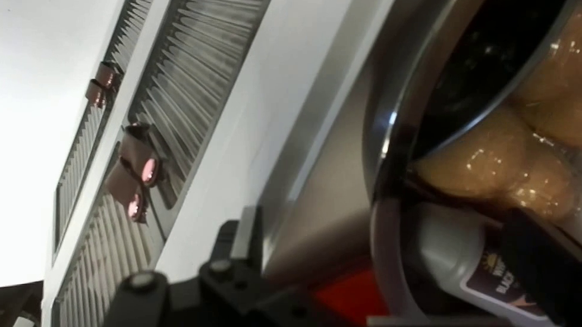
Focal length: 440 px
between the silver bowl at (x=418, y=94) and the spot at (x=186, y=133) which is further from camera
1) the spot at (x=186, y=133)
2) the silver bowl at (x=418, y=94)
1) the spot at (x=186, y=133)
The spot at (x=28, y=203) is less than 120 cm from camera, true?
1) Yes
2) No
1) Yes
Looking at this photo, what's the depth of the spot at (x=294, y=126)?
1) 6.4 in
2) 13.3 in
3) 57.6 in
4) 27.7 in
1) 6.4 in
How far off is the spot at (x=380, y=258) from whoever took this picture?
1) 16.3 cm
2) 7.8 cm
1) 16.3 cm
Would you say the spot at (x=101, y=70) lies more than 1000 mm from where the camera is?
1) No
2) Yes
1) No
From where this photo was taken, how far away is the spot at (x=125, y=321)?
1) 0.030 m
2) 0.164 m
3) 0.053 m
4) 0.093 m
4) 0.093 m
